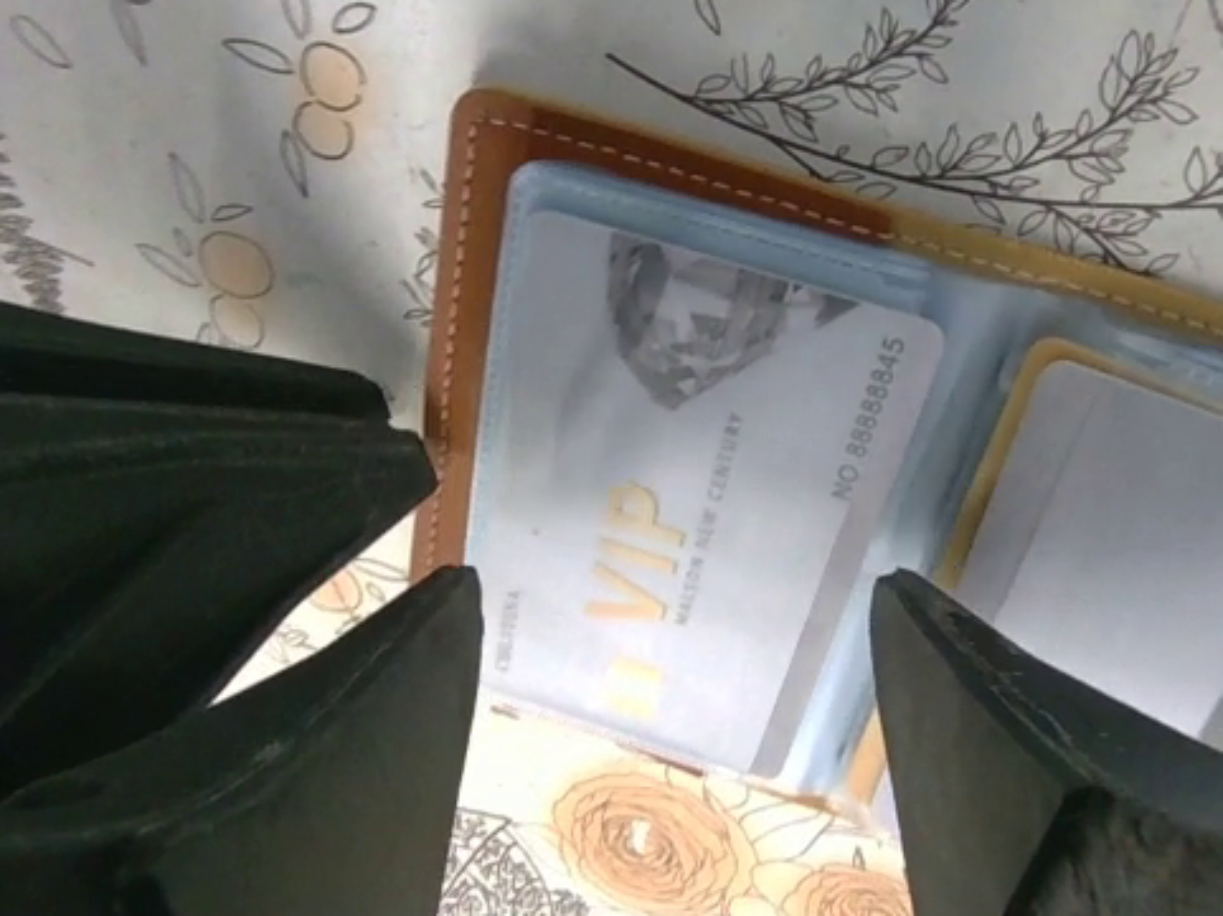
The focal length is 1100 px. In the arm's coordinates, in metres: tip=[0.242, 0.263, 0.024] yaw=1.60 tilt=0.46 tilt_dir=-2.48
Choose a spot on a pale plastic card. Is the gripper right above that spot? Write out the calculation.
Pale plastic card: pixel (709, 511)
Spot straight below the gripper: (695, 553)
Gap right in the picture ≈ 0.002 m
Gap up in the picture ≈ 0.007 m
Picture right, in the arm's axes = (cos(yaw), sin(yaw)) = (cos(1.60), sin(1.60)) = (-0.029, 1.000)
Picture up, in the arm's axes = (-sin(yaw), cos(yaw)) = (-1.000, -0.029)
Move = gap right × picture right + gap up × picture up = 0.002 × (-0.029, 1.000) + 0.007 × (-1.000, -0.029) = (-0.007, 0.002) m
Target = tip + move = (0.242, 0.263) + (-0.007, 0.002) = (0.235, 0.265) m
Length of the move = √((-0.007)² + 0.002²) = 0.007 m
Lined up (within 0.02 m)? 0.007 < 0.02, so yes
